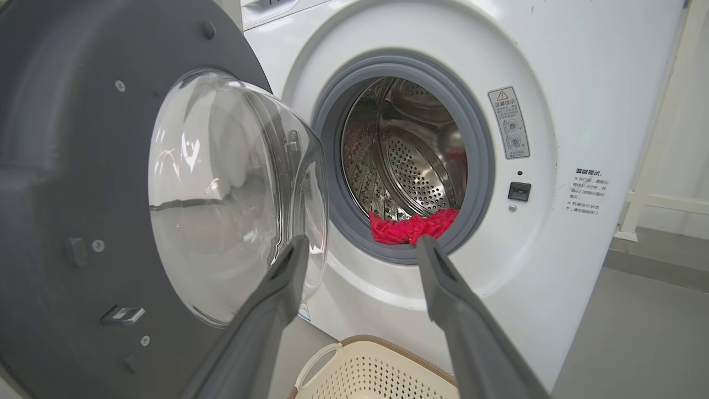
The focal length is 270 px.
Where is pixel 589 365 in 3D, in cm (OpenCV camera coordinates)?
(55.8, 33.7, 61.2)

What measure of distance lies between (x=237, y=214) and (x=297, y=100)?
0.331 metres

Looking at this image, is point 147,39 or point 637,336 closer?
point 147,39

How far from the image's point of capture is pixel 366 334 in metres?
0.555

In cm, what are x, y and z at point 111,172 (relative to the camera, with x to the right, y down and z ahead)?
(-15.3, -3.2, 16.9)

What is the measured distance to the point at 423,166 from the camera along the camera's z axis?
80.3 cm

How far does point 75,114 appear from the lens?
0.148 m

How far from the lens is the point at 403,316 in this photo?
20.03 inches

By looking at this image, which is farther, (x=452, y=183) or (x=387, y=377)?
(x=452, y=183)

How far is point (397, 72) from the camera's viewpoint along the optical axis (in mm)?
372

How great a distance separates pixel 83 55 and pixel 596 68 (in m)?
0.395

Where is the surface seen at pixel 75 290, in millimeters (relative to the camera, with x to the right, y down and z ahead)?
(-152, 37, 144)

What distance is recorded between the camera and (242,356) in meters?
0.063

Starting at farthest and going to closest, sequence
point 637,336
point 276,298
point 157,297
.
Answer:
point 637,336
point 157,297
point 276,298

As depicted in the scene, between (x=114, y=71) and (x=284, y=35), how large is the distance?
1.188 ft

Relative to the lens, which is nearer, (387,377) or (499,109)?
(499,109)

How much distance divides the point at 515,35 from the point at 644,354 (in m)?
0.837

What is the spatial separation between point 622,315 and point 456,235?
2.461 feet

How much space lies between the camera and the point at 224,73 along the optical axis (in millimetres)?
293

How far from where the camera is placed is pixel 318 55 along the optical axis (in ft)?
1.467

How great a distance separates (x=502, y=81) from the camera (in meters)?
0.302

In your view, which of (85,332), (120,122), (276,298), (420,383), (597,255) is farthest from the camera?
(420,383)

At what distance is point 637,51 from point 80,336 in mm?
455
